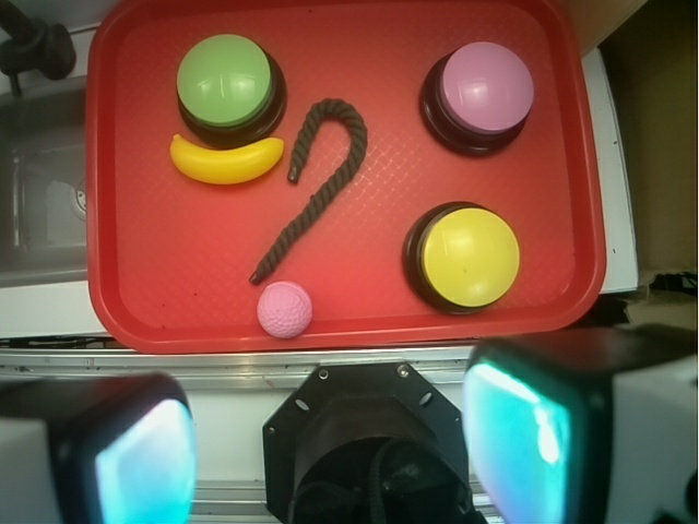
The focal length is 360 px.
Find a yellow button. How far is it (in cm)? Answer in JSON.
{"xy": [471, 257], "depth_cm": 25.9}
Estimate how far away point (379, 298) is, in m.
0.292
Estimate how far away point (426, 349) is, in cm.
28.4
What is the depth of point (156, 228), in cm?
28.7
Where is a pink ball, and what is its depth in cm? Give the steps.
Position in the image: (285, 308)
Edge pixels: (284, 281), (284, 338)
Size in the image = 338 - 281 = 57 px
Real size ≈ 4.2 cm
Depth = focal length × real size / size in the image = 360 × 4.2 / 57 = 26.5 cm
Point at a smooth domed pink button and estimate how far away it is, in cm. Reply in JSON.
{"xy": [486, 87], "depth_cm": 26.7}
